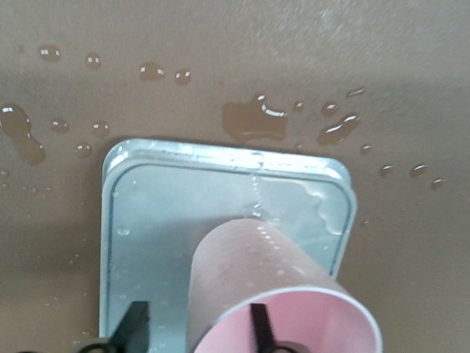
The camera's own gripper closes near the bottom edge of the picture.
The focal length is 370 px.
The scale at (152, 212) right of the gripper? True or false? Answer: false
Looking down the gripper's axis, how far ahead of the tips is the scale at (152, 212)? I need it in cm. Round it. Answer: Roughly 4 cm ahead of the tips.
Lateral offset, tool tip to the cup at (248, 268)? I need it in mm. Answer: About 21 mm to the right, I think.
